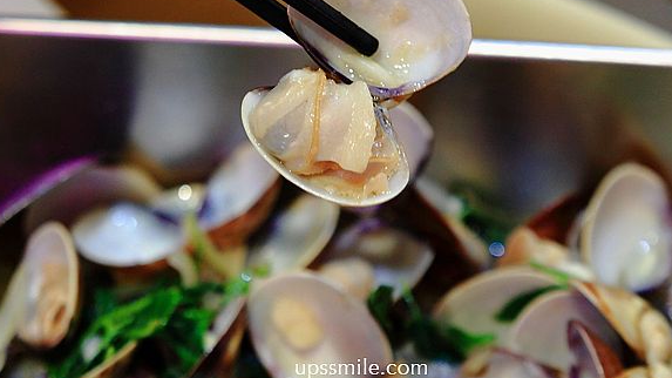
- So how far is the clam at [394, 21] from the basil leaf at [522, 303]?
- 8.8 cm
